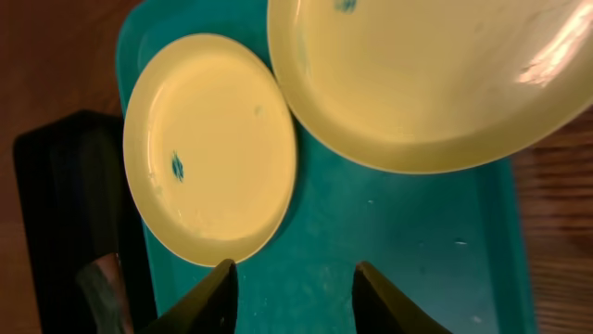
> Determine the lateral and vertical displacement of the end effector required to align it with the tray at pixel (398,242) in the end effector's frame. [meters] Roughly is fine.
right: 0.07, then down: 0.06
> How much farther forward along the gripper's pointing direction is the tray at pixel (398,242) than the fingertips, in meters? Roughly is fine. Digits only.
0.09
